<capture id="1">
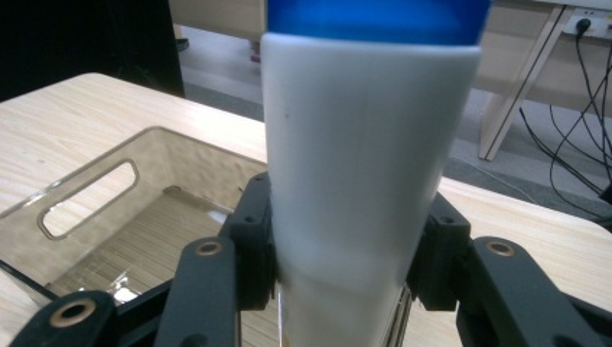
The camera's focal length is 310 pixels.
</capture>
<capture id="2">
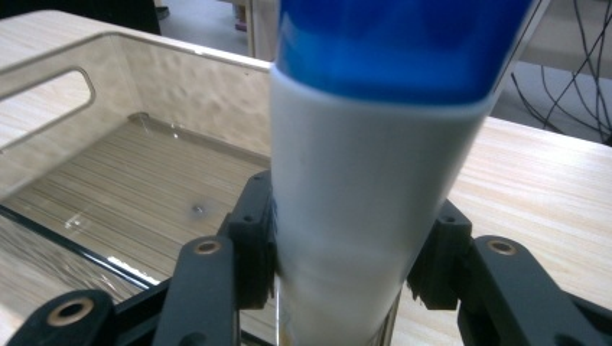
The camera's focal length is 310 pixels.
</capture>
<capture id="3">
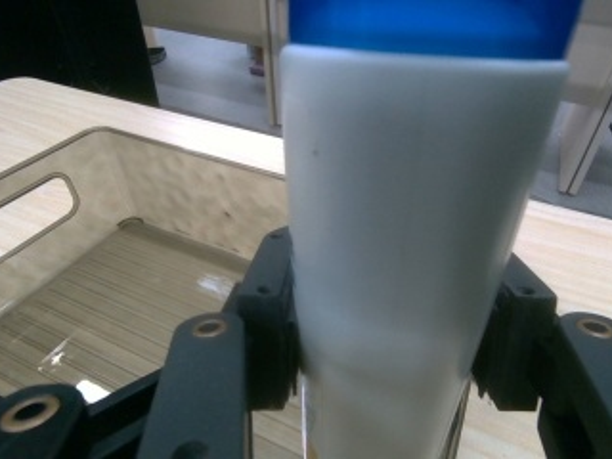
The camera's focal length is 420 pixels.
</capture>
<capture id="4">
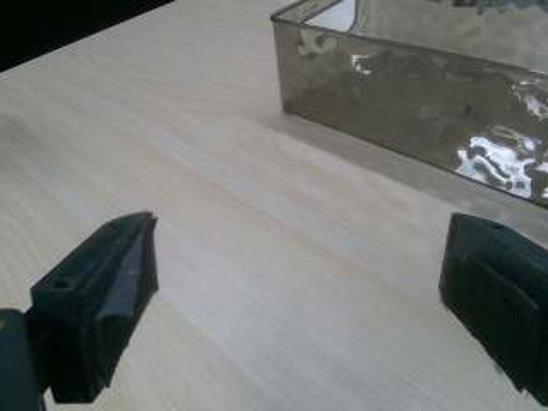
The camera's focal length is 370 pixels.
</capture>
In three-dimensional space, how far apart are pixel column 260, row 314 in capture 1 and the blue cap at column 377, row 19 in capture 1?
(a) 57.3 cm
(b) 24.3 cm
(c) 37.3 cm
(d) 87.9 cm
(b)
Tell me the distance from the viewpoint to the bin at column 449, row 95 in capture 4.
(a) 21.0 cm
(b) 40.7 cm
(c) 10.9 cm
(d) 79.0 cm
(a)
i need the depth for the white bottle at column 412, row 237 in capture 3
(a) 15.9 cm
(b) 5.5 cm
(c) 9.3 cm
(b)
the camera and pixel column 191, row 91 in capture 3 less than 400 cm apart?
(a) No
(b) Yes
(b)
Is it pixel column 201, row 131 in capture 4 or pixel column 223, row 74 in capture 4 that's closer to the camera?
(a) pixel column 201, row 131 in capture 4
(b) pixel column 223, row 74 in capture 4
(a)
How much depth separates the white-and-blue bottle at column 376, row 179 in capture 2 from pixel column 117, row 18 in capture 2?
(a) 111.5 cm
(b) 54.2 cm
(a)
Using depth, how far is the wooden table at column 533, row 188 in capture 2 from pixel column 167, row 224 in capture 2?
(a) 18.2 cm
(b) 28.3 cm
(b)
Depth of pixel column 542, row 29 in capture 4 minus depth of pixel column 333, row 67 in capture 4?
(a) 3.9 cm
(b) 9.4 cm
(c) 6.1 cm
(a)
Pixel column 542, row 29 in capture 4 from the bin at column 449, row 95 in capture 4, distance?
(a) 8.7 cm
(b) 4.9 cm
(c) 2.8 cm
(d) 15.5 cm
(d)
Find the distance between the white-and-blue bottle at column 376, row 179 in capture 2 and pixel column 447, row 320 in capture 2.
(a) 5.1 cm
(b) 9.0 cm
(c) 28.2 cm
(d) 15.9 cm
(d)
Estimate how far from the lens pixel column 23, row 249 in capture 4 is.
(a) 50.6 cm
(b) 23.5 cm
(b)
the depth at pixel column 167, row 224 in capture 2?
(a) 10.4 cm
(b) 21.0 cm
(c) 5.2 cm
(b)
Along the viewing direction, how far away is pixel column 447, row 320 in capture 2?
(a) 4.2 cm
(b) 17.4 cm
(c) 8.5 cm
(b)
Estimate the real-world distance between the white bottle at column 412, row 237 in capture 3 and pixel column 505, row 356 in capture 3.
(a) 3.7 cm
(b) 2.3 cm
(a)
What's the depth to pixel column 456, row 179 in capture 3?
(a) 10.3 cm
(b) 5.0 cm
(b)
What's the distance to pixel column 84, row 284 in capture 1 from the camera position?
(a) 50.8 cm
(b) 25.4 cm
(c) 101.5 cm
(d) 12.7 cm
(b)
